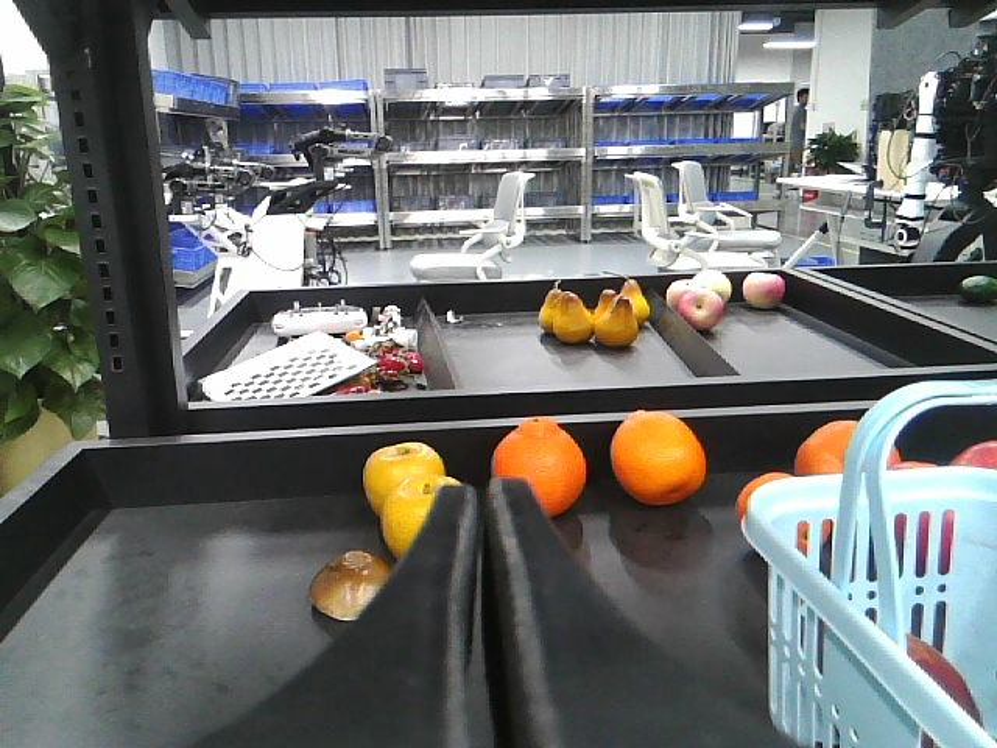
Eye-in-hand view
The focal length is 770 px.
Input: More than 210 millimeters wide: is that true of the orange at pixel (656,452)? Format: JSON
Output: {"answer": false}
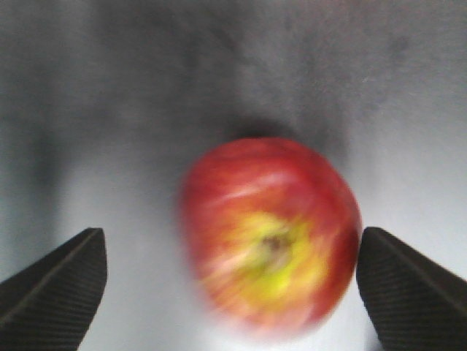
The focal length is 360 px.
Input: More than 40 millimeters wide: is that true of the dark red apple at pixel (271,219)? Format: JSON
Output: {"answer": true}
